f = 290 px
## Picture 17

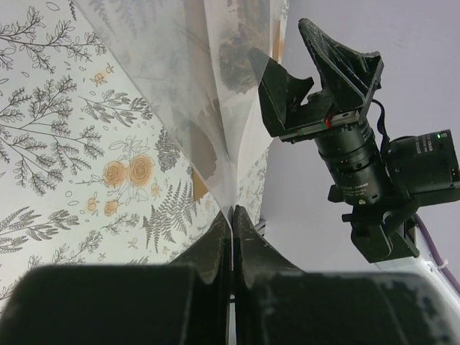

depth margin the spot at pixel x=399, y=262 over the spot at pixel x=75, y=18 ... 9 cm.
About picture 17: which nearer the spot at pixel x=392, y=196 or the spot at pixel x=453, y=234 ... The spot at pixel x=392, y=196.
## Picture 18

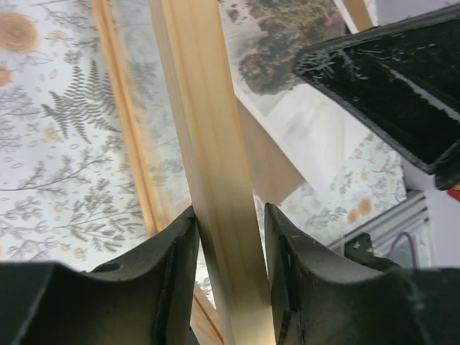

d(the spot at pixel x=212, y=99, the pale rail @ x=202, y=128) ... 1 cm.
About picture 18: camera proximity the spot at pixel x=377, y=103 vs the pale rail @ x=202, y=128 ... The pale rail @ x=202, y=128.
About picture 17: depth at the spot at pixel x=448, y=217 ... 70 cm.
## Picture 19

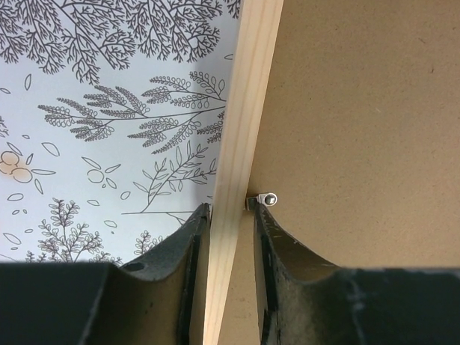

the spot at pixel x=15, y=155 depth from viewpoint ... 15 cm.
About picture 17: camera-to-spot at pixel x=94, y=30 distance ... 27 cm.
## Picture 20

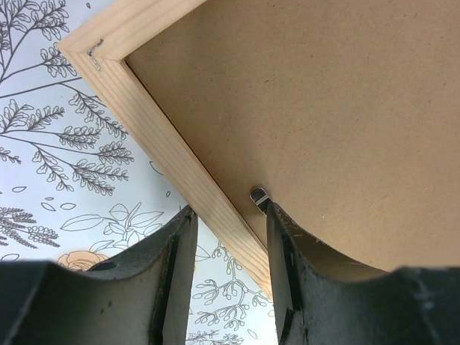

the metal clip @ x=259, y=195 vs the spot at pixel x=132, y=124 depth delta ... 3 cm.
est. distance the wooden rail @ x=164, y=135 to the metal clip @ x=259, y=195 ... 6 cm.
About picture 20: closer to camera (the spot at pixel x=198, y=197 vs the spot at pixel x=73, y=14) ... The spot at pixel x=73, y=14.
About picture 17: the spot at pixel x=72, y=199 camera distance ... 28 cm.
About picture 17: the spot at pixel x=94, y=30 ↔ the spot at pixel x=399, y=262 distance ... 41 cm.
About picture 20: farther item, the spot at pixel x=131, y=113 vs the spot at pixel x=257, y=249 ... The spot at pixel x=257, y=249.
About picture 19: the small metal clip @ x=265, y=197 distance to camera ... 16 cm.
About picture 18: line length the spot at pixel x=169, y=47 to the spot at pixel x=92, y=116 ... 33 cm.
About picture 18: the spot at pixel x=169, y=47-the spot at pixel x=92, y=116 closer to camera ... The spot at pixel x=169, y=47.
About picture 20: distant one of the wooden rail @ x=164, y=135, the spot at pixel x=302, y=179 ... The spot at pixel x=302, y=179.
